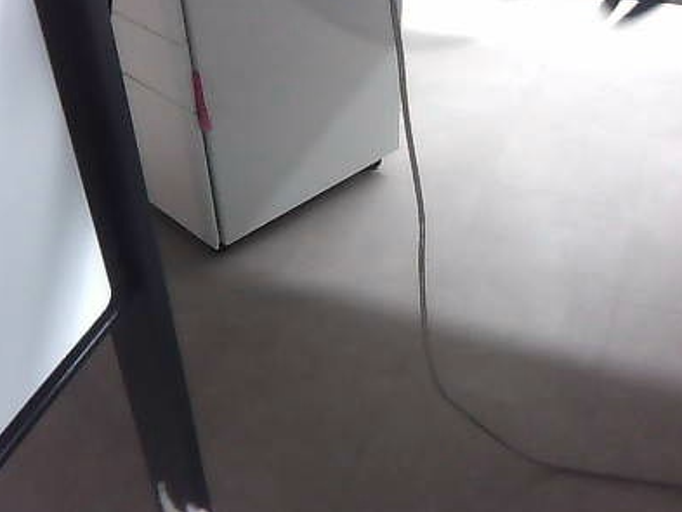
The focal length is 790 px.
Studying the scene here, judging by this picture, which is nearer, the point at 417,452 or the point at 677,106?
the point at 417,452

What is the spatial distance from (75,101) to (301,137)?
1225mm

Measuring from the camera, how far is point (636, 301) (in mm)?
1488

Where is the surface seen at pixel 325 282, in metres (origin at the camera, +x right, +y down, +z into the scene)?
(-0.031, 0.052, 1.560)

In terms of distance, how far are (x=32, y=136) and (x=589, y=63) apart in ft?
6.974

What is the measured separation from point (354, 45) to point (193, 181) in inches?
17.09

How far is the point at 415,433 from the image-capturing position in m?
1.262

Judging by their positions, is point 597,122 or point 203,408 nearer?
point 203,408

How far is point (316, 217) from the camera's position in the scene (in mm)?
1734

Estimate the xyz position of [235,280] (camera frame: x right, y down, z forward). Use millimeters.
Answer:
(-213, 49, 1578)

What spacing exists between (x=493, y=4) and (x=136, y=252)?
239.6cm

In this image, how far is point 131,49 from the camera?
1.406m

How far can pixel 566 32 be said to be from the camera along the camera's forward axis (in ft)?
8.029

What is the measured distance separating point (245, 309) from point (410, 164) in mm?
581

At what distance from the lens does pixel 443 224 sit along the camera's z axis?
1691mm

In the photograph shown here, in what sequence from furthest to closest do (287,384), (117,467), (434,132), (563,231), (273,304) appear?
(434,132), (563,231), (273,304), (287,384), (117,467)

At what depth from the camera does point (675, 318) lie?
1.447 meters

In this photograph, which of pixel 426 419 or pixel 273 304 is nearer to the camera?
pixel 426 419

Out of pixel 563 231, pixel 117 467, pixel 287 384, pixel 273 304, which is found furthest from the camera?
pixel 563 231

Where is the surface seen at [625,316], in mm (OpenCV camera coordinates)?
(516, 110, 1455)

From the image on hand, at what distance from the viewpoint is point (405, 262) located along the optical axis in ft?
5.249

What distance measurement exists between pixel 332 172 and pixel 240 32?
1.516ft

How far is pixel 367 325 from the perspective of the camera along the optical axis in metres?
1.460
